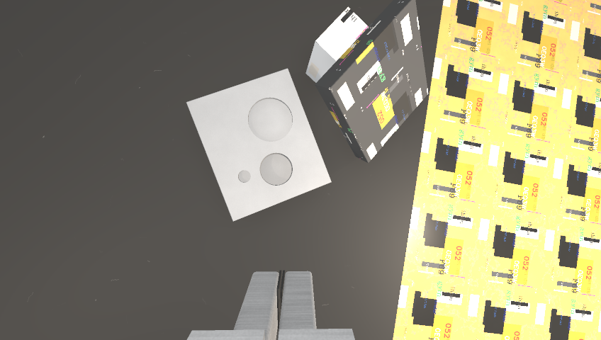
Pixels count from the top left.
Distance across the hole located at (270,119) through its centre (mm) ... 47
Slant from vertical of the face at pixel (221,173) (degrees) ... 90
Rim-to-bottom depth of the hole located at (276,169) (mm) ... 14
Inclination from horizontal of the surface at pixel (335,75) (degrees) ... 48
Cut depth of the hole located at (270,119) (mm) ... 4
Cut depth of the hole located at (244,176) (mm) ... 4
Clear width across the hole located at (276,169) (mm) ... 34
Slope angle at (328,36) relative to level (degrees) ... 0
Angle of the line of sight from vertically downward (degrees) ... 6
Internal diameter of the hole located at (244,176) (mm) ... 13
